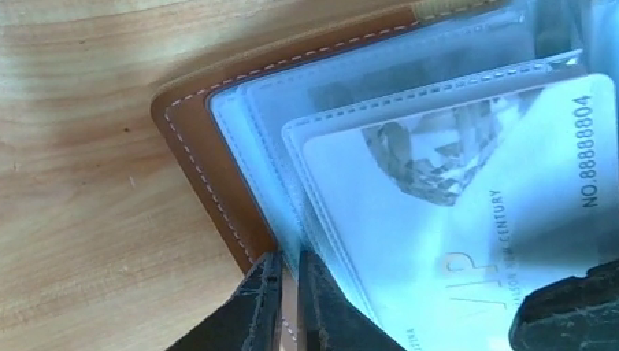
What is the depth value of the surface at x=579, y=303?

I'd say 4.1 in.

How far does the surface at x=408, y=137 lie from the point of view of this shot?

4.8 in or so.

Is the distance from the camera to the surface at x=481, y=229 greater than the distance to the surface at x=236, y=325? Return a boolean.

true

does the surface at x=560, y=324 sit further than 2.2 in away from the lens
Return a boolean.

true

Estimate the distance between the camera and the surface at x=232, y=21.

4.9 in.

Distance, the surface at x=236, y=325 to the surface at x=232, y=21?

It comes to 2.5 in.

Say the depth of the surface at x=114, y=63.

Roughly 4.7 in from the viewpoint.

